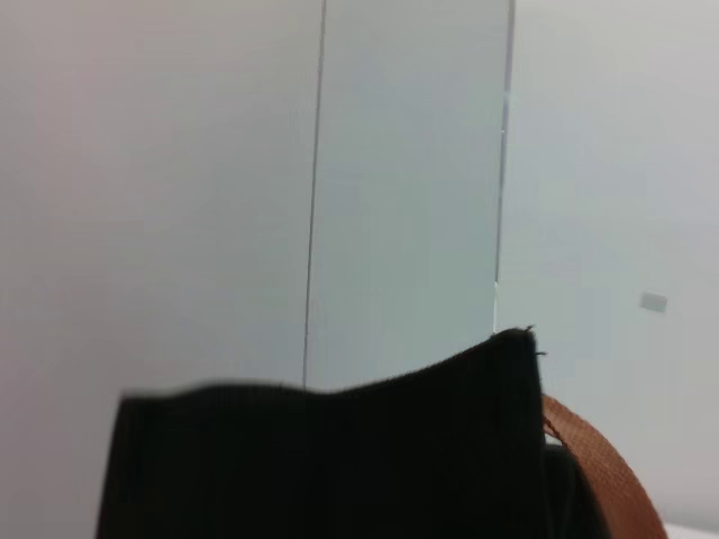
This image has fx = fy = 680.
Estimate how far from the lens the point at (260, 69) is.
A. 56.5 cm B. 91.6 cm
A.

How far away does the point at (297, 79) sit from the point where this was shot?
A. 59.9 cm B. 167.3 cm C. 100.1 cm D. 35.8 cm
A.

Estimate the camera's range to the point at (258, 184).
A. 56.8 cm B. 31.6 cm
A.

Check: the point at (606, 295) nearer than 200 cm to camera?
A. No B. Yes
B.

